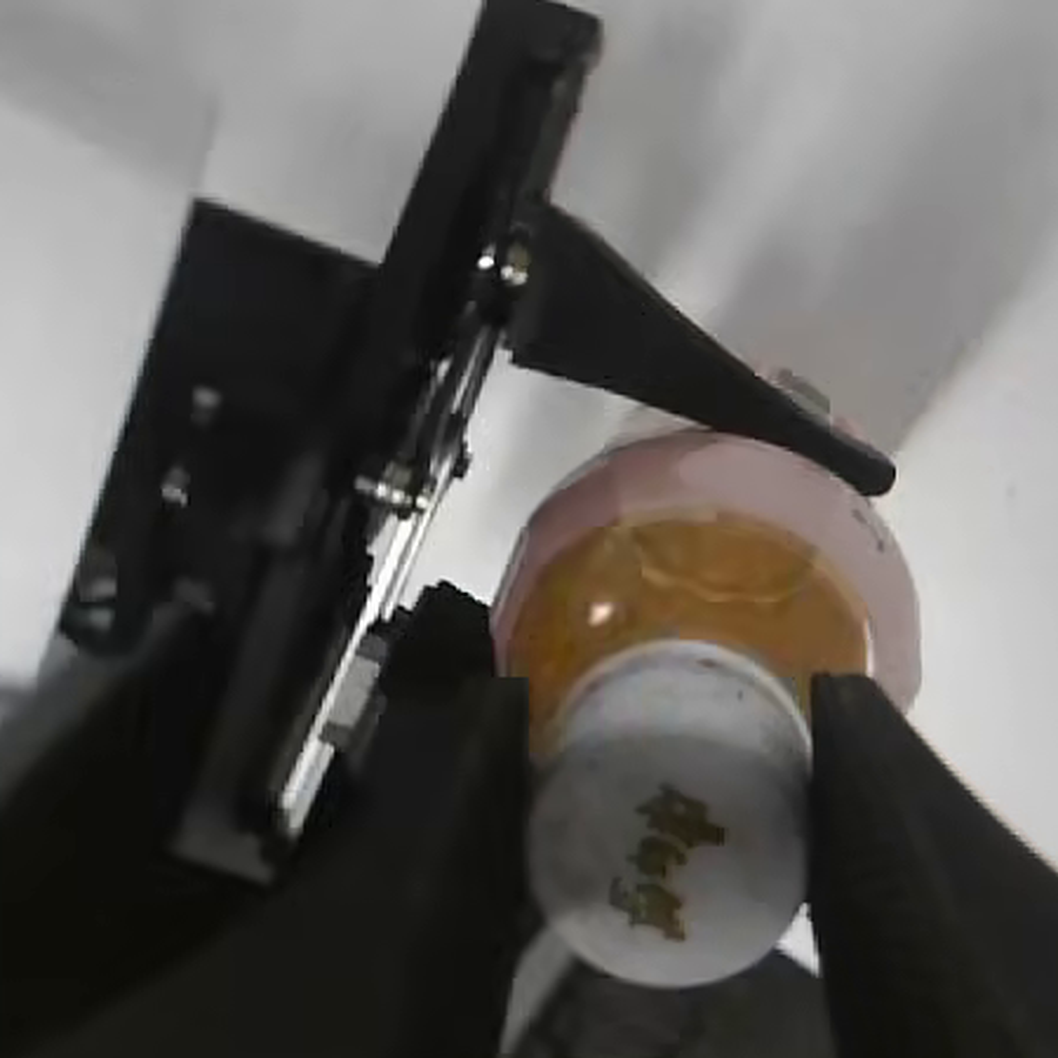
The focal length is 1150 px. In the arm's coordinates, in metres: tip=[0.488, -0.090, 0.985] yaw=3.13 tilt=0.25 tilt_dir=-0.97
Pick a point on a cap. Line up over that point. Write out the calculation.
Cap: at (668, 849)
Where the gripper would land: (674, 763)
Offset right in the image ≈ 0.002 m
Offset up in the image ≈ -0.001 m
Image right, in the arm's axes = (cos(yaw), sin(yaw)) = (cos(3.13), sin(3.13)) = (-1.000, 0.012)
Image up, in the arm's axes = (-sin(yaw), cos(yaw)) = (-0.012, -1.000)
Move = offset right × image right + offset up × image up = 0.002 × (-1.000, 0.012) + (-0.001) × (-0.012, -1.000) = (-0.002, 0.001) m
New position = tip + move = (0.488, -0.090) + (-0.002, 0.001) = (0.486, -0.089) m
Distance to move = √((-0.002)² + 0.001²) = 0.002 m
Lined up already (within 0.02 m)? 0.002 < 0.02, so yes
